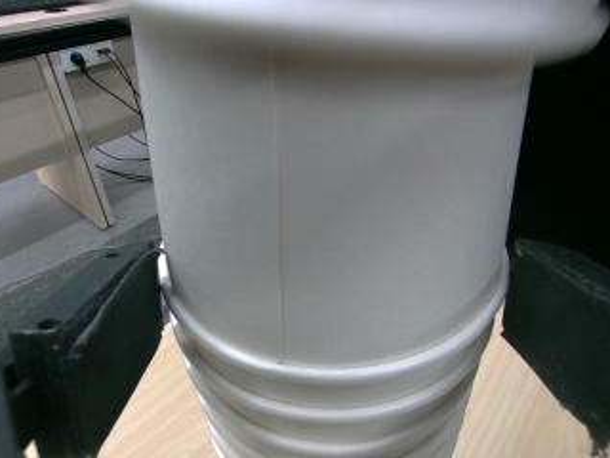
[request] What's the camera depth reading for the stacked rims at (325, 373)? Measure in m.
[reply] Approximately 0.077 m.
[request] From where this photo was taken, how far away is the surface at (330, 304)? Measure in m.
[reply] Approximately 0.071 m.
[request] farther from camera: the surface at (549, 411) or the surface at (277, 395)?
[reply] The surface at (549, 411).
[request] Tell me the distance from the viewpoint to the surface at (90, 27). Measure in m.
[reply] Approximately 0.858 m.
[request] Please estimate how far the stacked rims at (325, 373) lies from the surface at (90, 27). Measure in m.
[reply] Approximately 1.010 m.
[request] How far is the surface at (248, 428) to the surface at (330, 304)? Measure in m.
[reply] Approximately 0.038 m.
[request] Could you estimate how far the surface at (58, 403) is from the camera? Measure in m.
[reply] Approximately 0.062 m.
